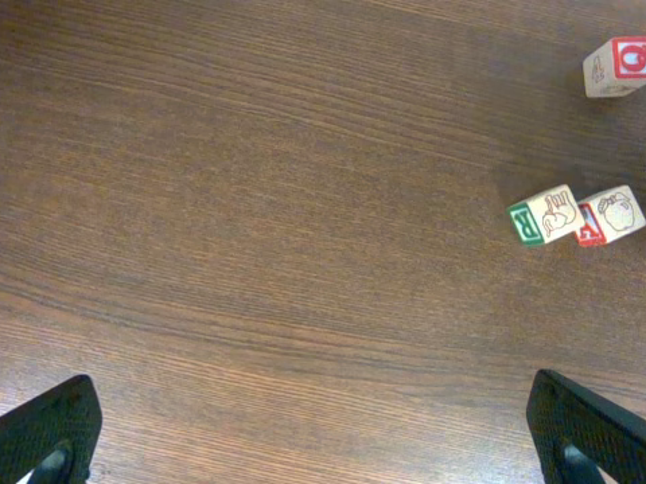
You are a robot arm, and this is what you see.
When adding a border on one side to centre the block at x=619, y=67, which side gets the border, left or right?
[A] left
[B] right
[B] right
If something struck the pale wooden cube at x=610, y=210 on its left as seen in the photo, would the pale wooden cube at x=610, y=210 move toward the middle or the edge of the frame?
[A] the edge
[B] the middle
[A] the edge
